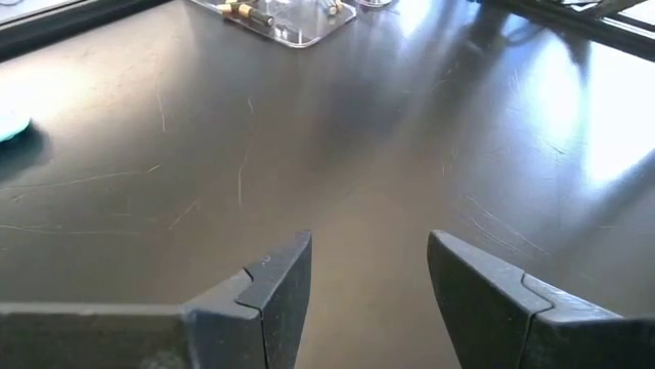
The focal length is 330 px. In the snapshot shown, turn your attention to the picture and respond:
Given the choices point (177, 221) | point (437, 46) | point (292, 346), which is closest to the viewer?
point (292, 346)

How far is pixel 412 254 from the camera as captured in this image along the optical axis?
0.251 metres

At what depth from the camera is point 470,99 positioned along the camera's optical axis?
377 millimetres

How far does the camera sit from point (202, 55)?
38.4 cm

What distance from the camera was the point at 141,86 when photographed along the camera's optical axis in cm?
34.3

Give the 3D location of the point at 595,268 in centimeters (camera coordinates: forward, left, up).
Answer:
(25.7, -20.7, -6.2)

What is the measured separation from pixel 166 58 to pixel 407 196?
1.019 feet

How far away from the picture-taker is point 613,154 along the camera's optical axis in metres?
0.341

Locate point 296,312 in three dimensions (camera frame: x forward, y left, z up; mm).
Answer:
(85, 9, -32)

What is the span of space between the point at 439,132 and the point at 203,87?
251mm

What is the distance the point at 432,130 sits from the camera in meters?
0.338

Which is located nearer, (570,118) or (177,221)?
(177,221)

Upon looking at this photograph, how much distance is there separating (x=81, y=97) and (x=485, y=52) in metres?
0.482

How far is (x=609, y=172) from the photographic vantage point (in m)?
0.324

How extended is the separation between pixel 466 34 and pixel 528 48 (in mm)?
89

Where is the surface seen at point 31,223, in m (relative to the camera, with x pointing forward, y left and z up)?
(0.238, 0.218, -0.026)

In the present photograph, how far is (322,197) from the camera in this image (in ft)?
0.905

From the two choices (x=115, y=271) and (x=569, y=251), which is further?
(x=569, y=251)

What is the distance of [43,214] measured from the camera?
24.4cm

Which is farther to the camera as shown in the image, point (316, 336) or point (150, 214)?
point (150, 214)

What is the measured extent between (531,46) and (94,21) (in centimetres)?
58.7

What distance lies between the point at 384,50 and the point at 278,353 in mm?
420

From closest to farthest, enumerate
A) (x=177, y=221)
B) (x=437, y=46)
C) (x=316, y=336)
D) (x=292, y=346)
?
(x=292, y=346) → (x=316, y=336) → (x=177, y=221) → (x=437, y=46)
